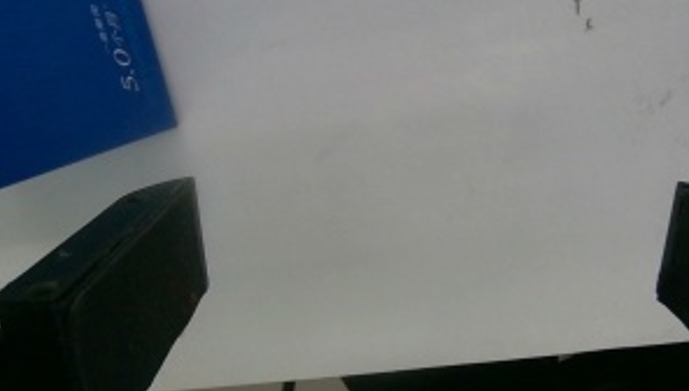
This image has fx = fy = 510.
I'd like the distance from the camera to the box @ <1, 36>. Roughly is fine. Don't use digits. One hundred forty-seven millimetres.
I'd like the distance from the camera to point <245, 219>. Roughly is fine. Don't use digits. Two hundred forty-six millimetres.
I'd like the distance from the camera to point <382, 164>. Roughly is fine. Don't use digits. Two hundred twenty-eight millimetres.
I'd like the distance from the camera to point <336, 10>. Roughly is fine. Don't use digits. Two hundred ten millimetres.
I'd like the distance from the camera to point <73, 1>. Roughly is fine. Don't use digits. One hundred seventy-six millimetres.
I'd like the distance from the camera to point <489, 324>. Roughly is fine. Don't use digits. Two hundred forty-four millimetres.
